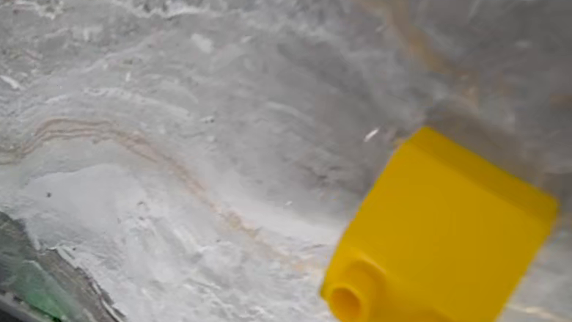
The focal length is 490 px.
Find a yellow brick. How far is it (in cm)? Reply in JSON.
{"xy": [438, 254], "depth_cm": 9.2}
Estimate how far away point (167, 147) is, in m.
0.16
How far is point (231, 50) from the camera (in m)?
0.13
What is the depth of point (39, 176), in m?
0.21
